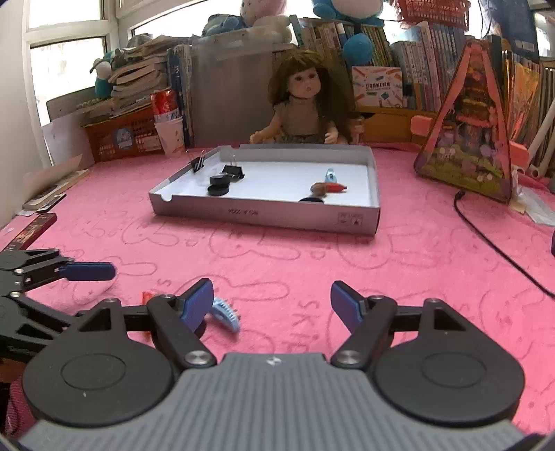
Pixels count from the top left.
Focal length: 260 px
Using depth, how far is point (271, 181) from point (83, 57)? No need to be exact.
~96 cm
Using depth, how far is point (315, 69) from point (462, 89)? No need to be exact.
~29 cm
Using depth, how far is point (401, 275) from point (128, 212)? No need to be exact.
~39 cm
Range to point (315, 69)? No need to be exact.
~45 cm
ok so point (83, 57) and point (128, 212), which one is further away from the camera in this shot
point (83, 57)
